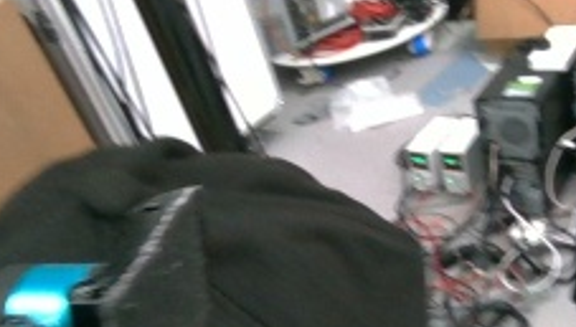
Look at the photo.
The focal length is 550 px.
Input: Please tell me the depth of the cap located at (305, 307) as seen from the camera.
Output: ~0.19 meters
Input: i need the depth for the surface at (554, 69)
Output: ~1.35 meters
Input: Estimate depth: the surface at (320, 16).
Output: ~2.95 meters
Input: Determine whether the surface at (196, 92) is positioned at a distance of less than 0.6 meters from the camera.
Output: nope
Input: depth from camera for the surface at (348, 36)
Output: ~2.75 meters
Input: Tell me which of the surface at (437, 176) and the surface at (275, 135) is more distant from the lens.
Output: the surface at (275, 135)
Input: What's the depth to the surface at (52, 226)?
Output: ~0.19 meters
